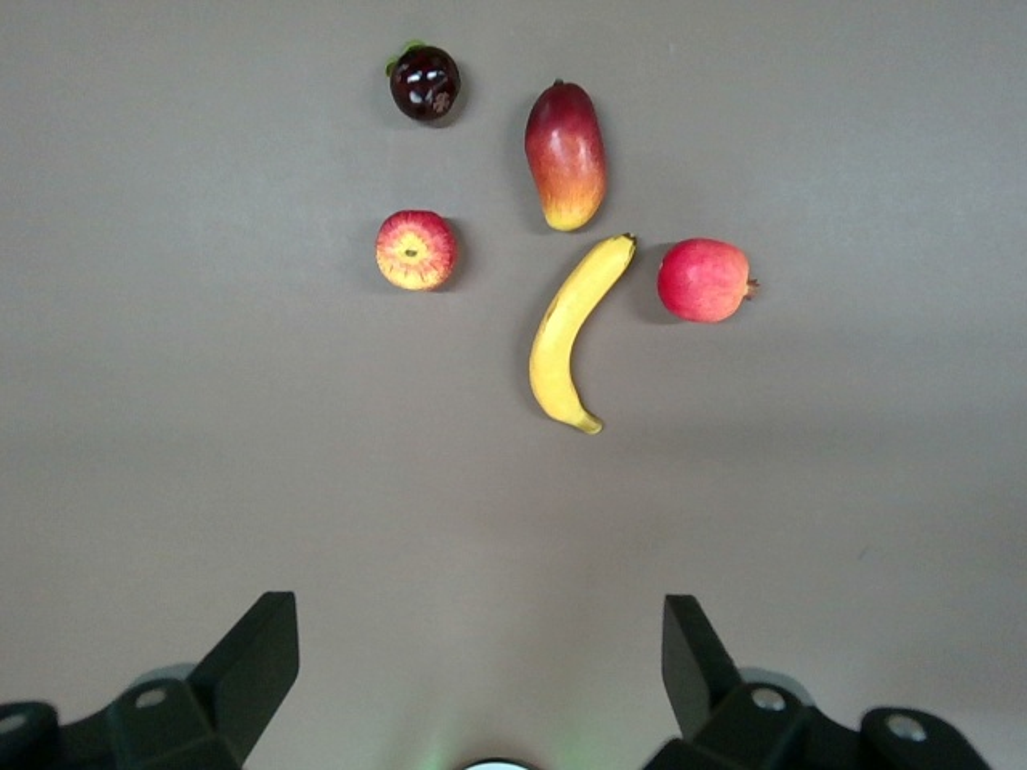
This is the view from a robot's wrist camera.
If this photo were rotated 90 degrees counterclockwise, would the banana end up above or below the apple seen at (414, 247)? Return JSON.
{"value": "above"}
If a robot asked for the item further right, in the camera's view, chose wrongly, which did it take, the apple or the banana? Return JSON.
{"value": "the apple"}
